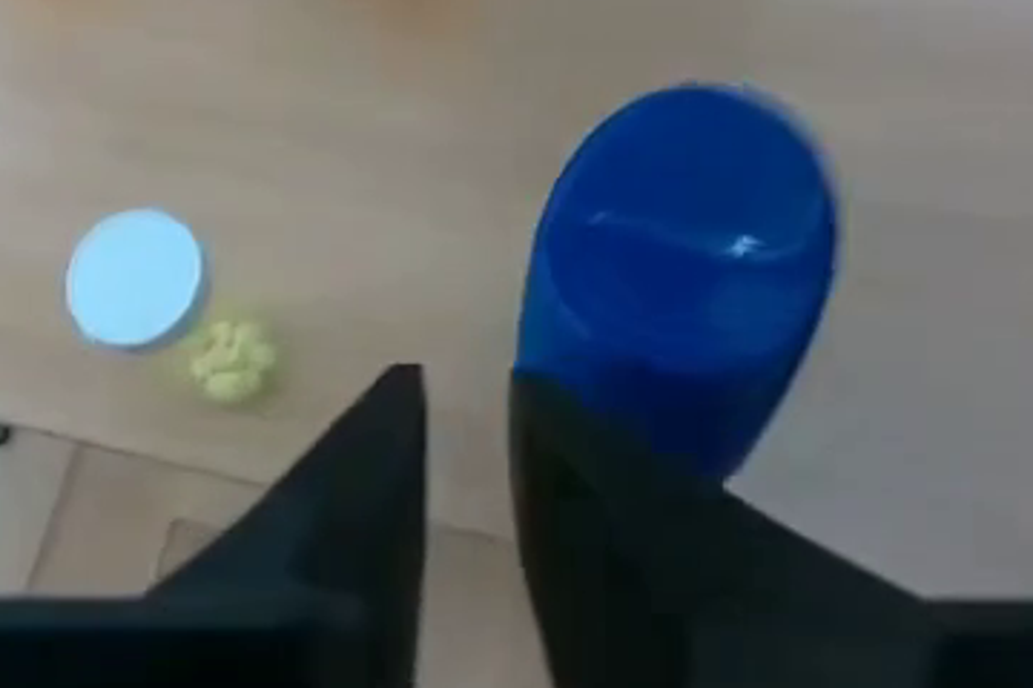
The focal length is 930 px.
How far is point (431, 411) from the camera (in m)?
0.21
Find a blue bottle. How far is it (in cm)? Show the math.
Pixel: (684, 233)
Opposite edges: (556, 188), (812, 328)
Apparent size = √((812 − 556)² + (328 − 188)²) = 292 px
Real size ≈ 3.7 cm
Distance = focal length × real size ÷ apparent size = 930 × 3.7 ÷ 292 = 11.8 cm
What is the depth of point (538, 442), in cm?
8.8
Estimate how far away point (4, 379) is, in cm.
23.1
